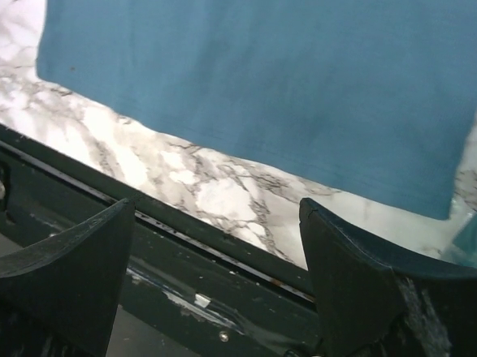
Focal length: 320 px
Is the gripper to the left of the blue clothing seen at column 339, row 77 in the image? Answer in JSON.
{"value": true}
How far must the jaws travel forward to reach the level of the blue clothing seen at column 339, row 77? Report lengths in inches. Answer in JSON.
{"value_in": 4}
